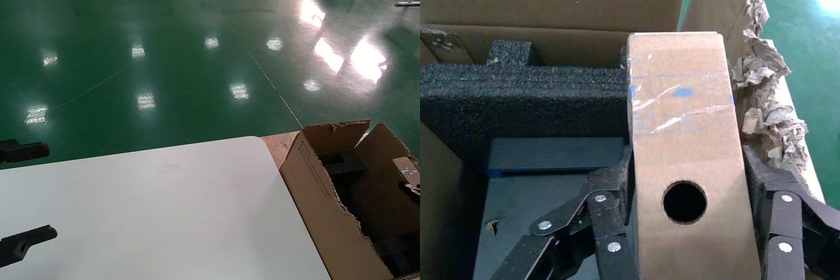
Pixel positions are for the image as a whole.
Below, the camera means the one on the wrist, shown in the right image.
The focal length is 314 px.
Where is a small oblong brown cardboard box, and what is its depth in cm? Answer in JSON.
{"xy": [683, 157], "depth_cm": 13.8}
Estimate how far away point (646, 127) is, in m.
0.142
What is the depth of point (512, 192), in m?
0.376
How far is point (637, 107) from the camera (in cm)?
14.5
